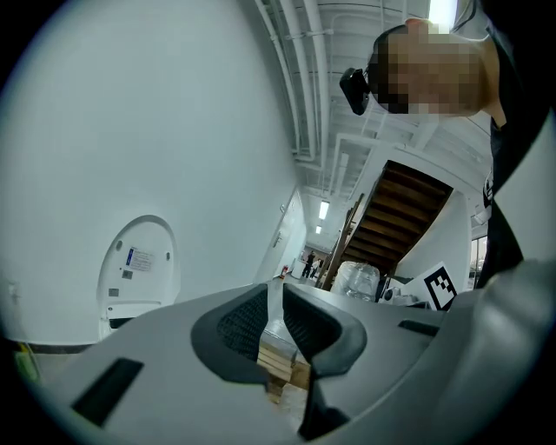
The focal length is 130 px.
Depth reading at the point at (249, 162)?
approximately 111.0cm

The point at (176, 199) or the point at (361, 214), which one's closer?
the point at (176, 199)

what depth is the point at (200, 282) at
approximately 98.4cm

Need depth of the point at (331, 181) from the camera.
approximately 215.0cm

Is the point at (169, 217) located more distant from the camera compared to the point at (273, 279)? (yes/no)
no

